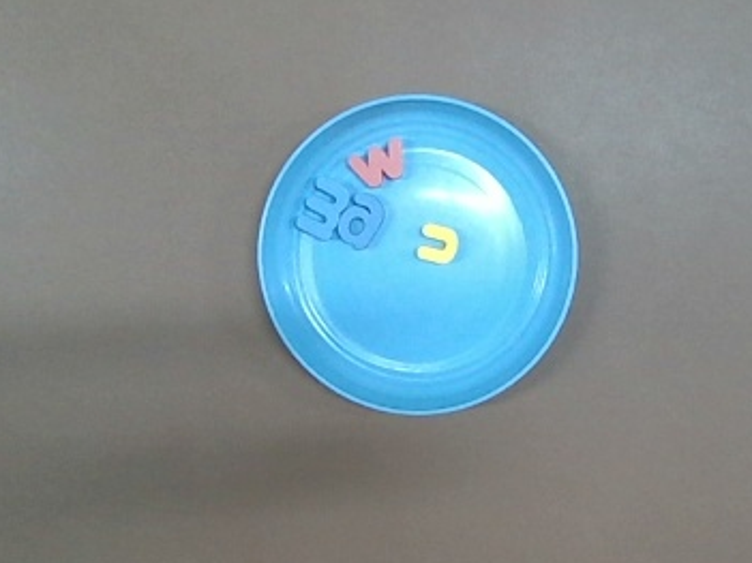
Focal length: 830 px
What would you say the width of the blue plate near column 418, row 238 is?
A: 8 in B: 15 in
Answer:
A
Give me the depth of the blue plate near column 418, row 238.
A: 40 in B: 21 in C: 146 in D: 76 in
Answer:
B
